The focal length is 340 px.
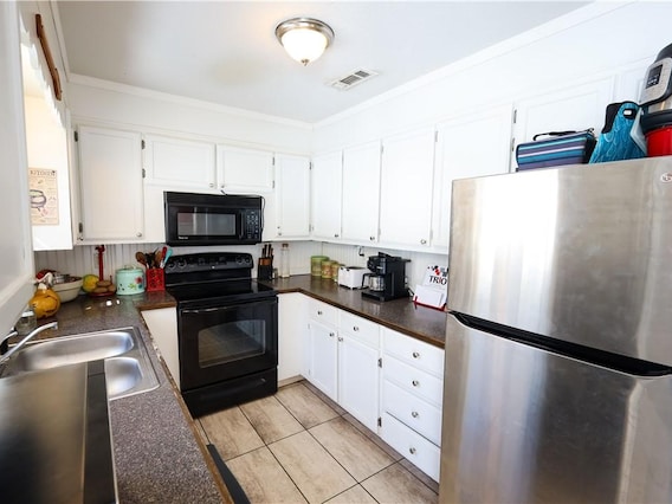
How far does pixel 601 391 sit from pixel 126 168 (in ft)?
9.75

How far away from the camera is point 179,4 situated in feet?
5.00

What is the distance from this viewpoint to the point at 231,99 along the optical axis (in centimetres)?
271

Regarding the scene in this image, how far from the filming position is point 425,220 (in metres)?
2.23

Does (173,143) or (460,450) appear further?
(173,143)

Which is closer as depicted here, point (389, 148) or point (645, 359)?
point (645, 359)

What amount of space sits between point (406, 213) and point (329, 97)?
1.11 m

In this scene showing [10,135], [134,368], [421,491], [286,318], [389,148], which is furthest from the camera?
[286,318]

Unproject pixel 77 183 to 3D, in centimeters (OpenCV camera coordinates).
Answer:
(-176, -46, 234)

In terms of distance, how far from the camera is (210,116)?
2.80 metres

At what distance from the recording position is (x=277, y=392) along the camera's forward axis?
2.93 m

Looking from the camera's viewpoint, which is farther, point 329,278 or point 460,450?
point 329,278

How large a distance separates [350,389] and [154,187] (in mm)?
2136

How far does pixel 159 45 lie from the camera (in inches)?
74.5

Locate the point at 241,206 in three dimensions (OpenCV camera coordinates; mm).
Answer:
(-803, -390, 2907)

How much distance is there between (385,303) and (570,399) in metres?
1.42

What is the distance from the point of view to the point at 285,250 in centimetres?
347

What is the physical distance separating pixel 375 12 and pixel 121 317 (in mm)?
2136

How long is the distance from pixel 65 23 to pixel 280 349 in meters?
2.48

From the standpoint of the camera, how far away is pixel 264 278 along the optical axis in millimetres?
3282

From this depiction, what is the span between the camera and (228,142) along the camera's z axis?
2891 millimetres

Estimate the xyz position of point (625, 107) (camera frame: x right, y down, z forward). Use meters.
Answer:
(1.03, -0.51, 1.18)

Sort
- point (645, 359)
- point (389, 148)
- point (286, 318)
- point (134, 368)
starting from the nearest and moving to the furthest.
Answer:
point (645, 359) → point (134, 368) → point (389, 148) → point (286, 318)
